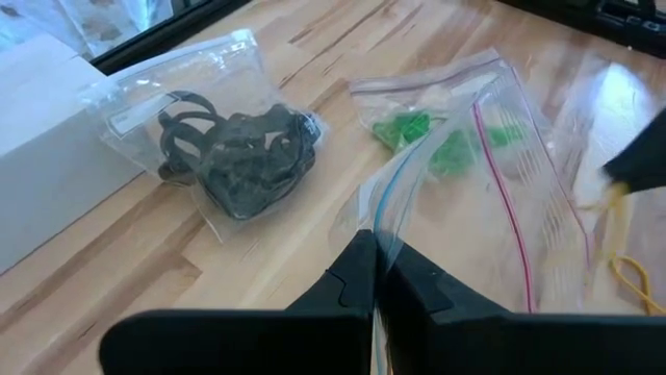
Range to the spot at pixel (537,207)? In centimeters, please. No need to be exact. ~29 cm.
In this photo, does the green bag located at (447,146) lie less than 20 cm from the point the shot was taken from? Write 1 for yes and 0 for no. 0
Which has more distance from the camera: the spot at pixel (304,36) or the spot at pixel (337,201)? The spot at pixel (304,36).
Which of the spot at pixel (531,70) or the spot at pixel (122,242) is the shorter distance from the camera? The spot at pixel (122,242).
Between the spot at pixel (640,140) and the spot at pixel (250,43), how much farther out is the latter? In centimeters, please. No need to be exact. ~16 cm.
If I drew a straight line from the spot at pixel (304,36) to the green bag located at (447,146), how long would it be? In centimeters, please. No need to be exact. ~23 cm.
